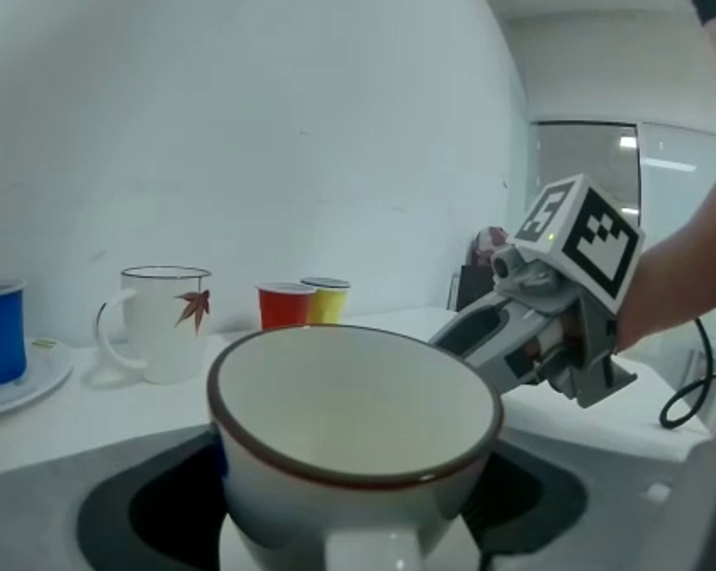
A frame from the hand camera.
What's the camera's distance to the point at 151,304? 16 cm.
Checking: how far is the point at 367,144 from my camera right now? 48 cm.
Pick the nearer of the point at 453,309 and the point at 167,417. The point at 167,417.
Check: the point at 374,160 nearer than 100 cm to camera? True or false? True.
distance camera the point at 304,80 35 cm.
